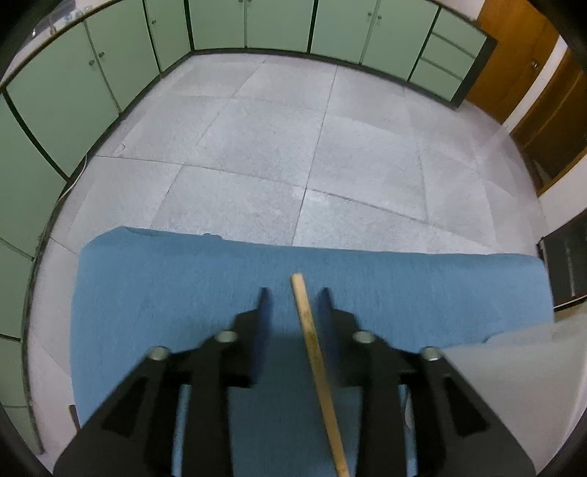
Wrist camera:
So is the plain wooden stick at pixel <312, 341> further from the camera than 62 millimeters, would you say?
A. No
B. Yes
B
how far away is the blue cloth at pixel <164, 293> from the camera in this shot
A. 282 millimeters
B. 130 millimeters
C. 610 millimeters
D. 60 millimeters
B
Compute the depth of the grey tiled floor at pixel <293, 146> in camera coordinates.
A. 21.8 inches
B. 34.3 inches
B
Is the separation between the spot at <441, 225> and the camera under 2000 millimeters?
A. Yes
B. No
A
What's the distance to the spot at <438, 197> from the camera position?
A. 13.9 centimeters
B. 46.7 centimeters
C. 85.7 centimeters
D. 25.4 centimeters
C
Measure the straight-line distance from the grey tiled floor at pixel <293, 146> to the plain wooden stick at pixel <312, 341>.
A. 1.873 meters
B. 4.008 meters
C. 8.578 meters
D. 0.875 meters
D
